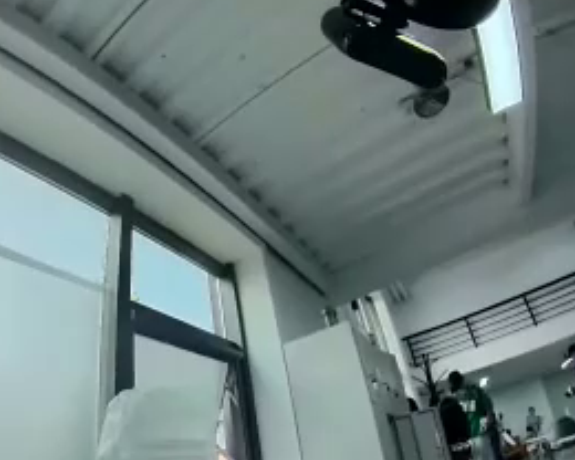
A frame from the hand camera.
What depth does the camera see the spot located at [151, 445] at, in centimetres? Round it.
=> 48cm
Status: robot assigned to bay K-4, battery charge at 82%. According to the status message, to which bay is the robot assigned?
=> Bay K-4
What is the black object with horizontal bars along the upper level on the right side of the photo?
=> It is a railing.
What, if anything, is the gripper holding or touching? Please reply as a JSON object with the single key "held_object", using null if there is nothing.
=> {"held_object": null}
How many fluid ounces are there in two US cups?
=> 16 US fluid ounces
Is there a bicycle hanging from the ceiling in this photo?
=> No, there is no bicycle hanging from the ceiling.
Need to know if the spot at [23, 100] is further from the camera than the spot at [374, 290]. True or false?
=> false
